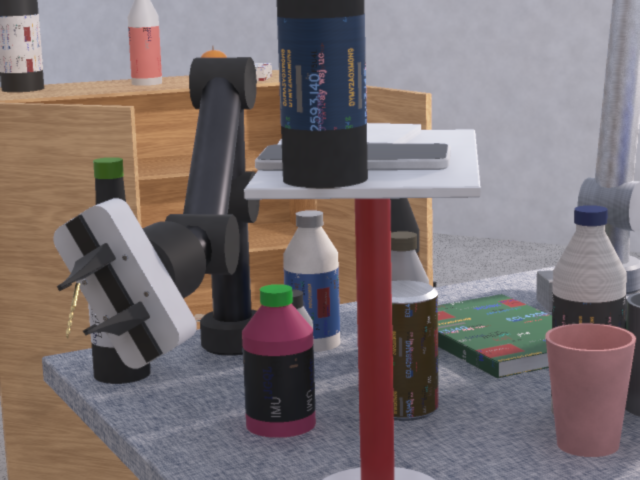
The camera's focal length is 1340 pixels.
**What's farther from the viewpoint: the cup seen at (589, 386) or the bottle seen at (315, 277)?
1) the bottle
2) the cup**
1) the bottle

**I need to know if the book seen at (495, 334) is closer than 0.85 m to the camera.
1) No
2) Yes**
1) No

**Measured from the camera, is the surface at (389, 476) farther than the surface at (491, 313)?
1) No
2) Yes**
1) No

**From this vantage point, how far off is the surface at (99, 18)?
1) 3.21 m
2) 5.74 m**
2) 5.74 m

